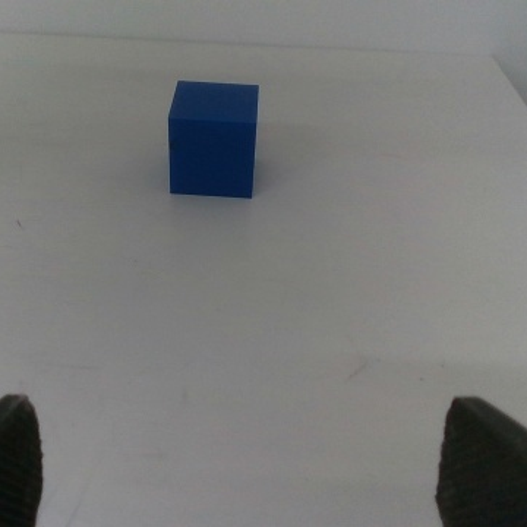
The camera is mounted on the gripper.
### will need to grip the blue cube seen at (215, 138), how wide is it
I'd put it at 5.0 centimeters.

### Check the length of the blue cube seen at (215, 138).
I'd put the blue cube seen at (215, 138) at 7.4 centimeters.

